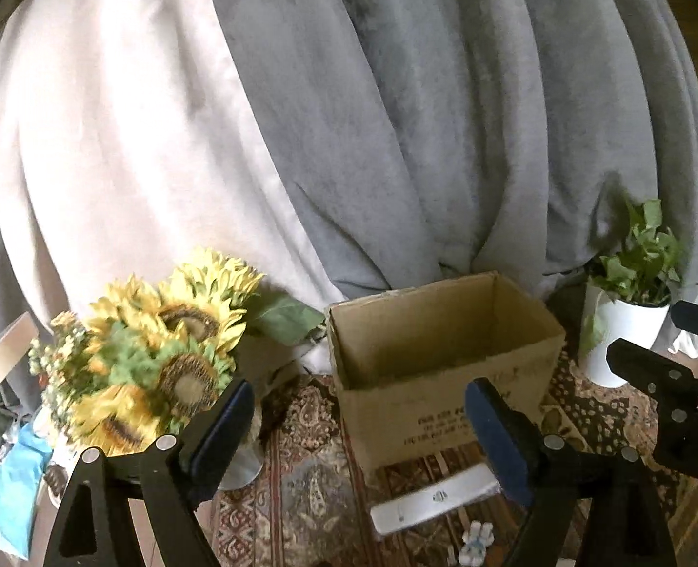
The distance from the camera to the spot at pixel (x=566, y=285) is 17.0 in.
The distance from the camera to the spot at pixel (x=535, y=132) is 9.8 in.
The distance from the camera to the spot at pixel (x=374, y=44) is 9.4 in.
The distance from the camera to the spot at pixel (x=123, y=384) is 5.9 in.
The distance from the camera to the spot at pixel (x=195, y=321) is 9.6 in.
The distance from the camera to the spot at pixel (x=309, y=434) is 14.5 in.
